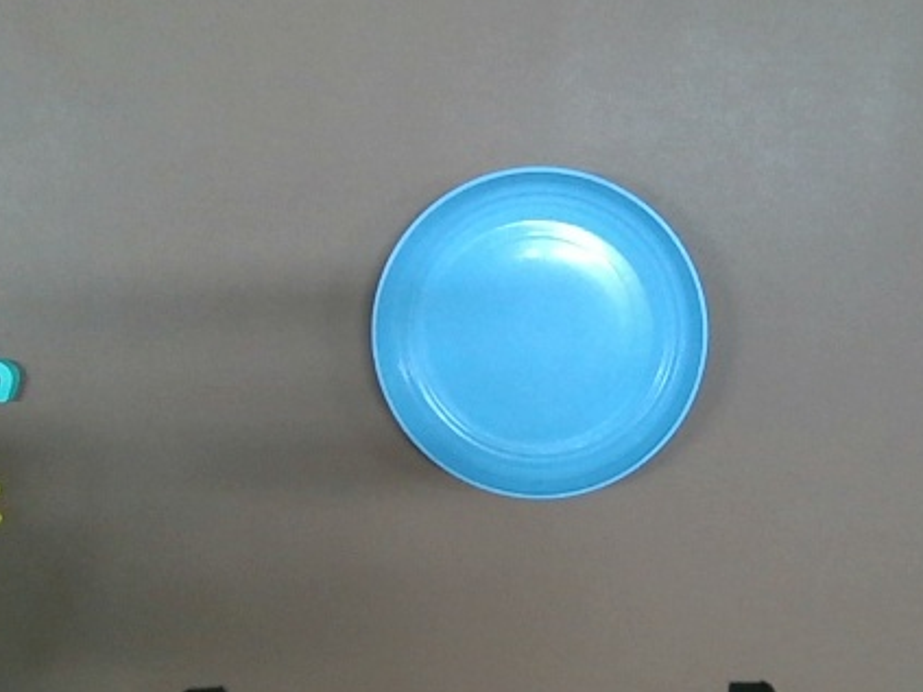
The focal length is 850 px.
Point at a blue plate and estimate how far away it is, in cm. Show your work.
Position in the image: (540, 313)
Edge pixels: (374, 332), (705, 332)
Size in pixels = 705 − 374 = 331 px
True size ≈ 19.6 cm
Distance = focal length × true size / size in pixels = 850 × 19.6 / 331 = 50.3 cm
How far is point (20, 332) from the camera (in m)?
0.53
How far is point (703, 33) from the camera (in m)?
0.48
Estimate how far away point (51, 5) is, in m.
0.49
